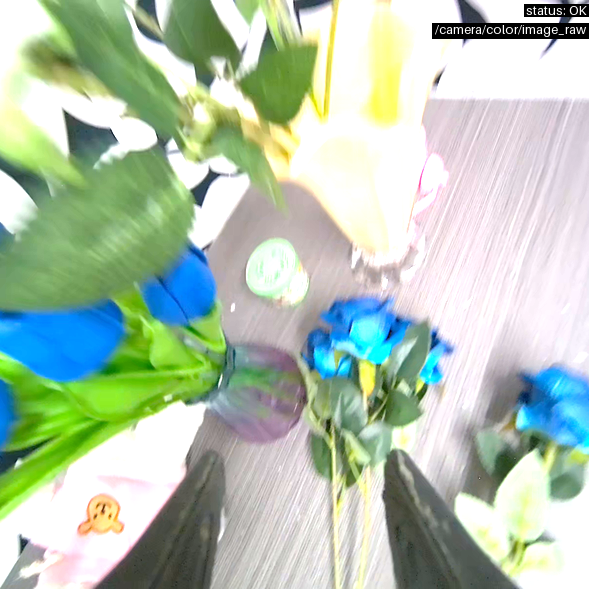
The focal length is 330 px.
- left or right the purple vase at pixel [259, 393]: left
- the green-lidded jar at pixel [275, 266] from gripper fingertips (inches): 12
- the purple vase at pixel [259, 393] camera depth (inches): 12
